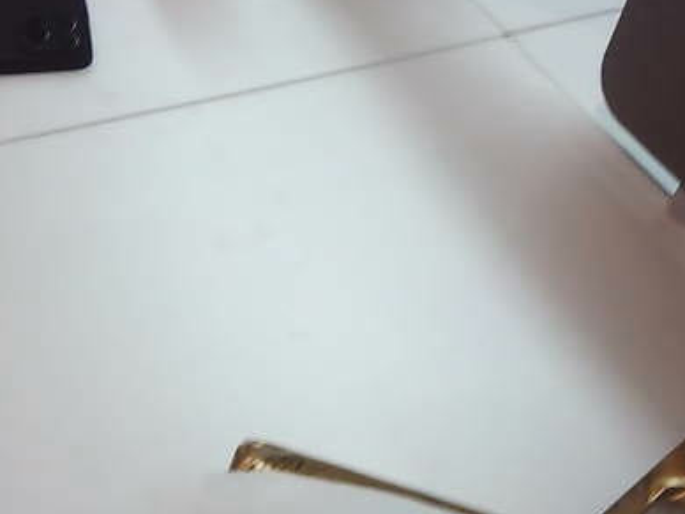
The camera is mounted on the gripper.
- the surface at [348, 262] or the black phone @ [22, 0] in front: the surface at [348, 262]
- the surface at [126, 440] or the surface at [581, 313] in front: the surface at [126, 440]
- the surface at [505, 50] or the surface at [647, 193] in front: the surface at [647, 193]
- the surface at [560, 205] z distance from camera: 49.6 centimetres
